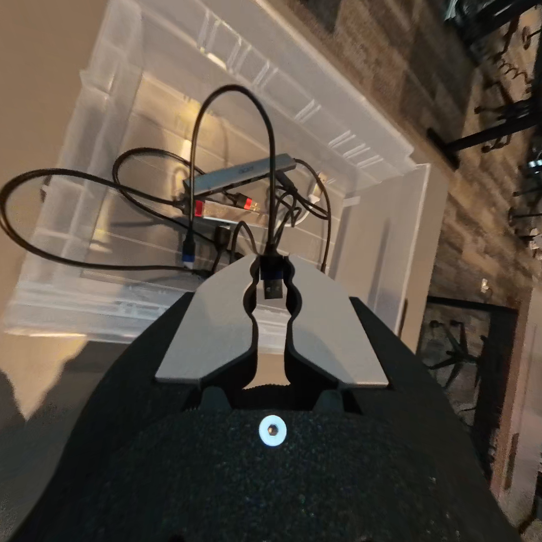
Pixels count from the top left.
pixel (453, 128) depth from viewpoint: 2.04 meters.
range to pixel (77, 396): 0.19 meters.
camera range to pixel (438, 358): 2.13 meters.
